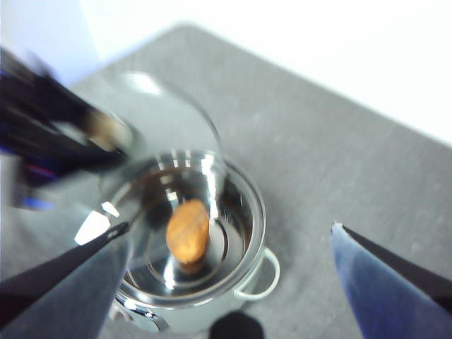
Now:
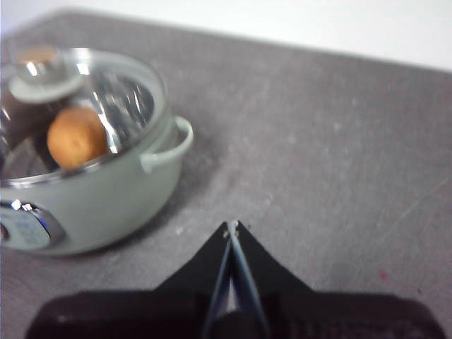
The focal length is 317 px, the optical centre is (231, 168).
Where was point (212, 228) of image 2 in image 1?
[277, 333]
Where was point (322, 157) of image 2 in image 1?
hidden
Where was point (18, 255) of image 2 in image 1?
hidden
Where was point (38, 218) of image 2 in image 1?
[156, 323]
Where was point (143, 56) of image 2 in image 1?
[246, 106]
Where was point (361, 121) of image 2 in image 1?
[441, 246]
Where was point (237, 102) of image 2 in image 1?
[324, 188]
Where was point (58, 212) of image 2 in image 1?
[169, 321]
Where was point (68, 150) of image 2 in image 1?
[180, 249]
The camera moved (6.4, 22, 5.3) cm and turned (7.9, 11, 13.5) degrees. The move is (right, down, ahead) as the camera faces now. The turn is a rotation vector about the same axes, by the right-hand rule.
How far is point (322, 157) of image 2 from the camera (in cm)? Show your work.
Match in image 1: hidden, so can't triangulate
Depth ~ 48.3 cm
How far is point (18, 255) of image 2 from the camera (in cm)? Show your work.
Match in image 1: hidden, so can't triangulate
Depth ~ 37.1 cm
